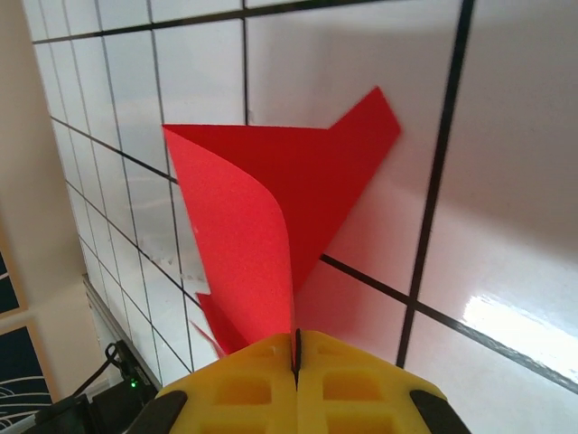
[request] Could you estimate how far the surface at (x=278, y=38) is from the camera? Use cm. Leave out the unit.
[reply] 14.6
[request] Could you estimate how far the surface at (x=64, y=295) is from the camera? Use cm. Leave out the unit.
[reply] 69.6
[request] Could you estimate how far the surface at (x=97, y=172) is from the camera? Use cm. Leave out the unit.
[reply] 41.5
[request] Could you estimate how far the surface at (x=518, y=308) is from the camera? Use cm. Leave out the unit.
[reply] 10.3
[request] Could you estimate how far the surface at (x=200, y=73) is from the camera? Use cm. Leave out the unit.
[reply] 19.6
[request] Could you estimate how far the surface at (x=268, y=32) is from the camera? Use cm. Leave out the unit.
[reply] 14.9
